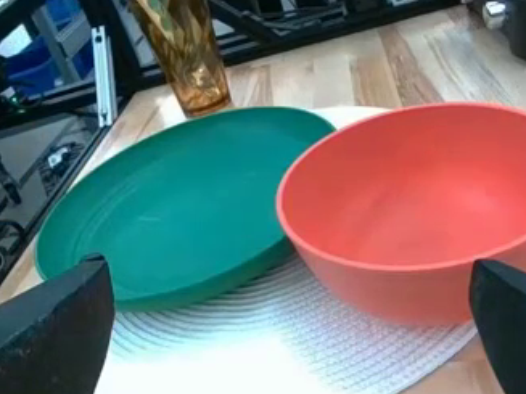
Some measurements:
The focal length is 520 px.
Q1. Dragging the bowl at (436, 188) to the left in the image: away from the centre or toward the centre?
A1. Toward the centre.

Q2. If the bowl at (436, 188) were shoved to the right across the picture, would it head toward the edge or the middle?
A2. The edge.

